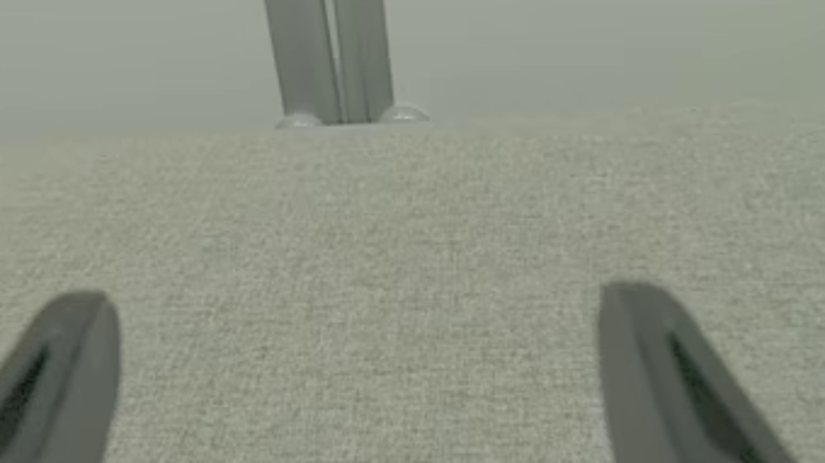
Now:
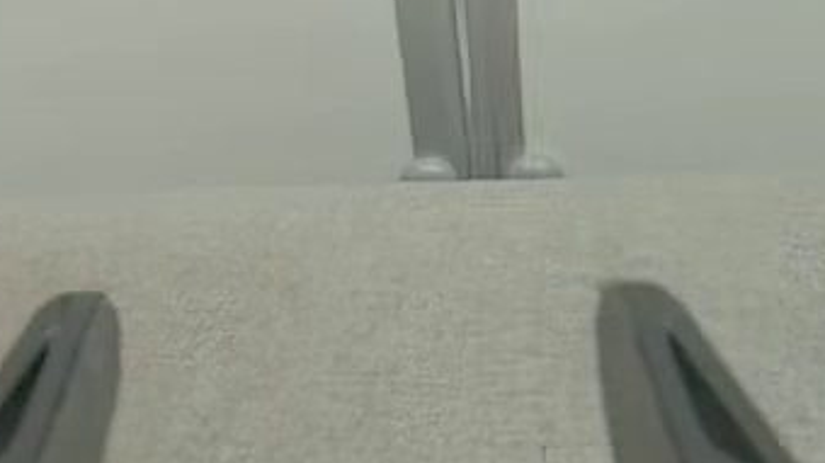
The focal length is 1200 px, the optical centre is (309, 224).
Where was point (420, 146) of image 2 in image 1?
[288, 93]
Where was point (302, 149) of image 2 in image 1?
[169, 106]
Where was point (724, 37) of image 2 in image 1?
out of view
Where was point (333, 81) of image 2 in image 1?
[197, 35]
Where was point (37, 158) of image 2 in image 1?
out of view
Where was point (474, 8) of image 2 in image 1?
out of view
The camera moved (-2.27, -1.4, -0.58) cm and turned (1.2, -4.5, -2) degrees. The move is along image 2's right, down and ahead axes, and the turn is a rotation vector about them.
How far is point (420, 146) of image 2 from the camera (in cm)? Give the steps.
Same point in image 1: (288, 93)
Lens distortion: small
Corrected for the turn = (288, 93) rotated by (-1.2, 4.5, 2) degrees = (386, 119)
Shift in x = 386 − 420 = -34 px
Pixels from centre = 386 − 309 = 77 px
Depth = (focal length × move right − pixels from centre × move ahead) ÷ shift = (1200 × (-2.27) − 77 × (-0.58)) ÷ (-34) = (-2724 − (-44.66)) ÷ (-34) = -2679.34 ÷ (-34) = 78.8 cm
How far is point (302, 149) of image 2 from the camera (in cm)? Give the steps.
Same point in image 1: (169, 106)
Lens distortion: small
Corrected for the turn = (169, 106) rotated by (-1.2, 4.5, 2) degrees = (268, 129)
Shift in x = 268 − 302 = -34 px
Pixels from centre = 268 − 309 = -41 px
Depth = (focal length × move right − pixels from centre × move ahead) ÷ shift = (1200 × (-2.27) − (-41) × (-0.58)) ÷ (-34) = (-2724 − 23.78) ÷ (-34) = -2747.78 ÷ (-34) = 80.8 cm
